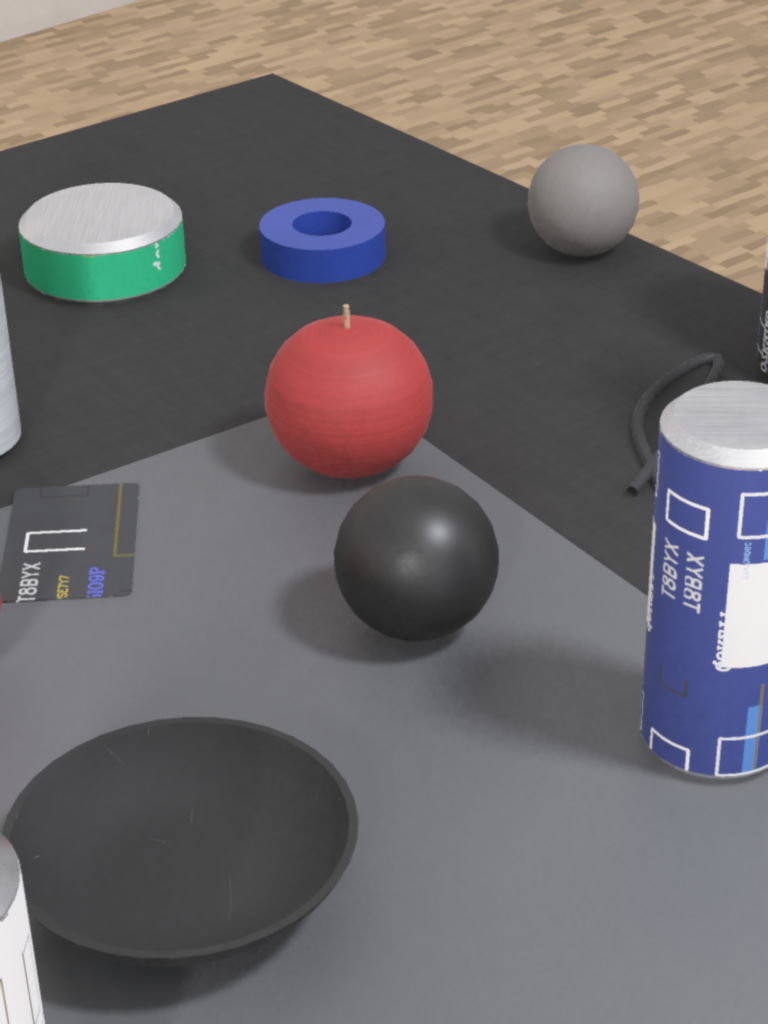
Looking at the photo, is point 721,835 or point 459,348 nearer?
point 721,835

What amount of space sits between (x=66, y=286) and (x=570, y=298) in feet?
0.848

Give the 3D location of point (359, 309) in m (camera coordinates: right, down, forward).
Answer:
(-0.013, -0.103, 1.009)

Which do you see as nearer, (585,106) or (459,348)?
(459,348)

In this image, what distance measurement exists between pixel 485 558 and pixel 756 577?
0.127 m

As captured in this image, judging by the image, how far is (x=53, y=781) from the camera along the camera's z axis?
2.173ft

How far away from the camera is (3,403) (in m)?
0.874

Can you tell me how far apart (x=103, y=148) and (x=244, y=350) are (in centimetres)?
28.4

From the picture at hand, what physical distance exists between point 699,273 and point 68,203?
0.334m

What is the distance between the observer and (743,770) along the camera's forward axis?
68.4 centimetres

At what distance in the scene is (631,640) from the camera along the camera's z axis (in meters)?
0.760

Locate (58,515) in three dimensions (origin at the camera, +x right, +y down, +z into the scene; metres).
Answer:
(-0.139, 0.001, 0.842)

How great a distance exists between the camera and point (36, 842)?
64.7cm

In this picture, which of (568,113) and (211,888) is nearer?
(211,888)

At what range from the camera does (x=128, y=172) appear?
116.5 cm

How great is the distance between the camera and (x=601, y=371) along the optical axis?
94.9 cm

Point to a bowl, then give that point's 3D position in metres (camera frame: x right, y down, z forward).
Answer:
[181, 840], at (-0.068, 0.110, 0.663)

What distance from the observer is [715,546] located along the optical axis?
0.635 meters
